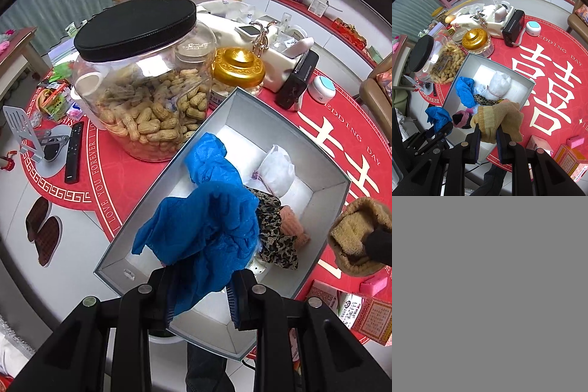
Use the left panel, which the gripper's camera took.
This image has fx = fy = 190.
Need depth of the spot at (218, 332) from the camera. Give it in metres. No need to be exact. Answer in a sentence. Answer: The distance from the camera to the spot at (218, 332) is 0.21 metres.
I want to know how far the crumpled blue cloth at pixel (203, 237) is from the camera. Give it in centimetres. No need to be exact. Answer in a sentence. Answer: Seen from the camera, the crumpled blue cloth at pixel (203, 237) lies at a depth of 8 centimetres.
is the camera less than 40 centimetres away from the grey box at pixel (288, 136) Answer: yes
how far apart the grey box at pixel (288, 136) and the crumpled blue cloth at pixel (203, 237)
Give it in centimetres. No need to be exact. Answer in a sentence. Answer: Measured point to point, the grey box at pixel (288, 136) and the crumpled blue cloth at pixel (203, 237) are 21 centimetres apart.
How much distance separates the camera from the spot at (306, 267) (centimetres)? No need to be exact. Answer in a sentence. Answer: The spot at (306, 267) is at a depth of 18 centimetres.
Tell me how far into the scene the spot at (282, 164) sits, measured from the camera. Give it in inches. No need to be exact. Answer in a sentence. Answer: The spot at (282, 164) is at a depth of 9 inches.
